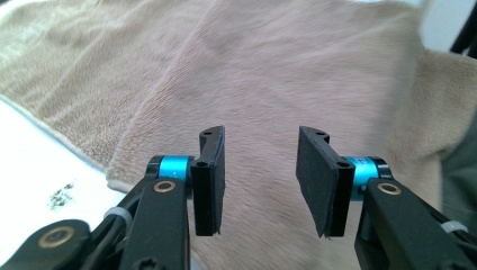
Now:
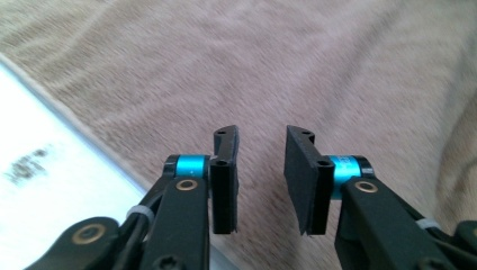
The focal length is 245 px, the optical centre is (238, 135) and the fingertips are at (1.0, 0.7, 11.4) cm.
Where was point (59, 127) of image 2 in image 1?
[74, 160]
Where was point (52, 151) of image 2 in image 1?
[76, 184]
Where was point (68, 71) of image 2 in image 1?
[60, 107]
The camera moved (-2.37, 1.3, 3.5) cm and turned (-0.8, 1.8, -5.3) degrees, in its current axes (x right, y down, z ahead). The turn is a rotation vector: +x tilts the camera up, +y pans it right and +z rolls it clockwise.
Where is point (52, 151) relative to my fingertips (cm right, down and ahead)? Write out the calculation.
In image 1: (76, 184)
Lens distortion: small
Corrected for the turn = (76, 184) rotated by (0.8, -1.8, 5.3) degrees = (61, 166)
Disparity in y = 166 - 151 = 15 px
Pixels from centre = 166 - 135 = 31 px
Depth = (focal length · move down - pixels from centre · move ahead) / disparity = (245 · 1.3 - 31 · 3.5) / 15 = (318.5 - 108.5) / 15 = 210 / 15 = 14.0 cm
Right of the camera ≈ -10.8 cm
Down from the camera ≈ 0.9 cm
From the fingertips = (right, down, depth) - fingertips = (-10.8, 0.9, 14.0) - (1.0, 0.7, 11.4) = (-11.8, 0.2, 2.6) cm
Is that point where the fingertips would close? no
